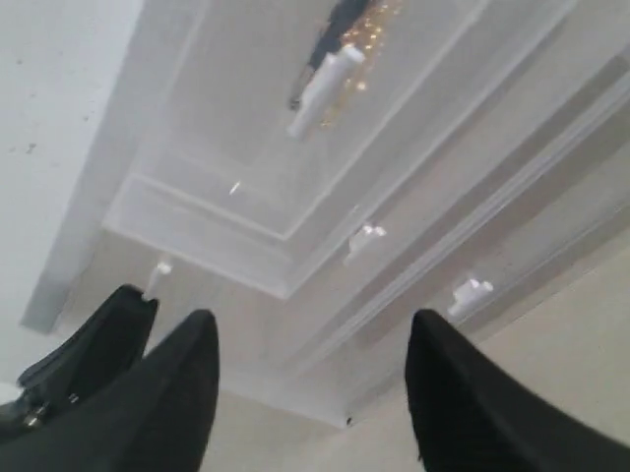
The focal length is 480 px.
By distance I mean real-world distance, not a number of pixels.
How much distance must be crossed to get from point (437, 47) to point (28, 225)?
21.24 inches

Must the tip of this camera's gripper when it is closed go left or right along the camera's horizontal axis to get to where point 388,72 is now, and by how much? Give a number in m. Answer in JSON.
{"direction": "right", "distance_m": 0.031}

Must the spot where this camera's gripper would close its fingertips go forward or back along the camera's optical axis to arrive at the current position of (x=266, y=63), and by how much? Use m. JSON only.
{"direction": "forward", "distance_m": 0.082}

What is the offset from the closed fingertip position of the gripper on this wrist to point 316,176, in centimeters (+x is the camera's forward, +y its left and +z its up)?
(11.4, -0.2, 5.1)

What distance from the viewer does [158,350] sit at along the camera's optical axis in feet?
0.307

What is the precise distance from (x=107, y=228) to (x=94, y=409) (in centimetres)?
19.1

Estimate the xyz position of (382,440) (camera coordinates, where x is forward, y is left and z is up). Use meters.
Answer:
(0.343, -0.048, -0.157)

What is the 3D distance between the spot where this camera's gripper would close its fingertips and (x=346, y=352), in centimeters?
22.0

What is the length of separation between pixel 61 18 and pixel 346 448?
42.4 cm

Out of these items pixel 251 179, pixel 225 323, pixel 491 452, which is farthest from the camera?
pixel 225 323

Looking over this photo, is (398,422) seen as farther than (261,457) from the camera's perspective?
No

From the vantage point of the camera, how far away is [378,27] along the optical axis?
0.191 m

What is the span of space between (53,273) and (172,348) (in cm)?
20.6

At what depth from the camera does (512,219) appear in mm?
245

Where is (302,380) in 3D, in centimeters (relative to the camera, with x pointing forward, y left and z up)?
(35.6, 0.8, -12.0)

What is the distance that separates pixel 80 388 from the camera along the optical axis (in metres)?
0.239

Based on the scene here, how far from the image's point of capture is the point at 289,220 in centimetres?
25.2

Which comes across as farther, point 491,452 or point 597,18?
point 597,18

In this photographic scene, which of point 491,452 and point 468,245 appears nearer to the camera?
point 491,452

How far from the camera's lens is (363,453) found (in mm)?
354

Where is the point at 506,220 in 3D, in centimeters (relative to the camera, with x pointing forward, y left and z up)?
(24.5, -9.7, -0.2)

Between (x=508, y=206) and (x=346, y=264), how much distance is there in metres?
0.089

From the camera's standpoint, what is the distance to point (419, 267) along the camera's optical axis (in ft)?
0.880

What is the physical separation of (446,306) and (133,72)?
0.690 ft

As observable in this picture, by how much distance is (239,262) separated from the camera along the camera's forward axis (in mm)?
277

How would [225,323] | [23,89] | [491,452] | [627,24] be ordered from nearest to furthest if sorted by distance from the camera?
[491,452] → [627,24] → [225,323] → [23,89]

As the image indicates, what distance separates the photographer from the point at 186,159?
0.226 meters
